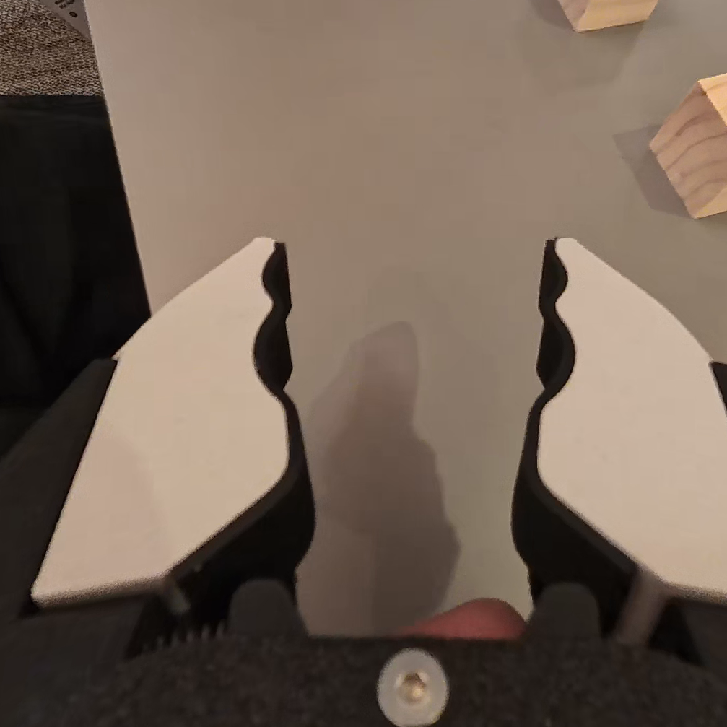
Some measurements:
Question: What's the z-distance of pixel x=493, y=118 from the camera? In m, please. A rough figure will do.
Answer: 0.23 meters

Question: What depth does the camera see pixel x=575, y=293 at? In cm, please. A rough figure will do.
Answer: 10 centimeters

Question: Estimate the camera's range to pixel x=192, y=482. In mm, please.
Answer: 76 millimeters

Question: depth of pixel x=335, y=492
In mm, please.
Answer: 187 millimeters

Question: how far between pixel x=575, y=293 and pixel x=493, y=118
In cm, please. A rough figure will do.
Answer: 16 centimeters

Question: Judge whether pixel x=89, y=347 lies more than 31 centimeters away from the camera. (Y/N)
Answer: Y

